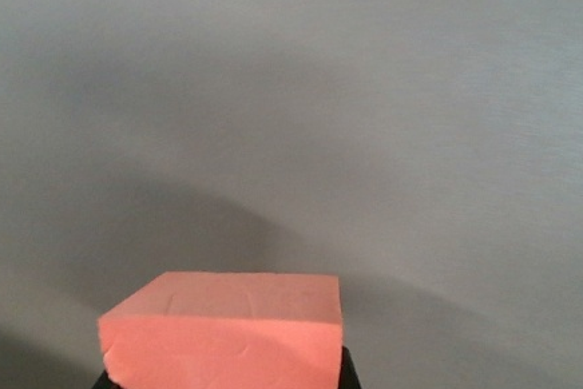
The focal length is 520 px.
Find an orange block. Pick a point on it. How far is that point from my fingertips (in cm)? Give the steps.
Where the fingertips would meet: pixel (232, 369), depth ≈ 16.4 cm
Orange block: pixel (223, 360), depth ≈ 12.4 cm
Forward = object depth - fingertip depth = 12.4 - 16.4 = -4.0 cm
Right of the fingertips ≈ 0.0 cm
Down from the fingertips ≈ -1.7 cm
Straight-line distance = √(forward² + right² + down²) = √((-4.0)² + 0.0² + (-1.7)²) = 4.3 cm
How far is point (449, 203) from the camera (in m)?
0.218
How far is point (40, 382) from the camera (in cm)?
27.9
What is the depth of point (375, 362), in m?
0.239
